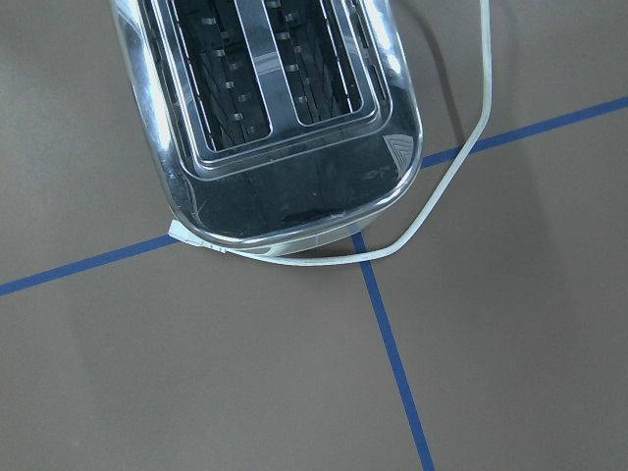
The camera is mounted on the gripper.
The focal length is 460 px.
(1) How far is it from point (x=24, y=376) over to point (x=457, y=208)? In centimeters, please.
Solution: My estimate is 43.7 cm.
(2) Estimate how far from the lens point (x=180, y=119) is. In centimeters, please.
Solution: That's 25.5 cm.
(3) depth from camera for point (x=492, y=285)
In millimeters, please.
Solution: Roughly 425 mm from the viewpoint.
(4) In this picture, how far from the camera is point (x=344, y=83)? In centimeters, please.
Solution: Approximately 28.4 cm.
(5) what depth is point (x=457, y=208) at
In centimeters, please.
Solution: Its depth is about 43.0 cm.
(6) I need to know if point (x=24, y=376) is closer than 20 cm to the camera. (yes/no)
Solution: no
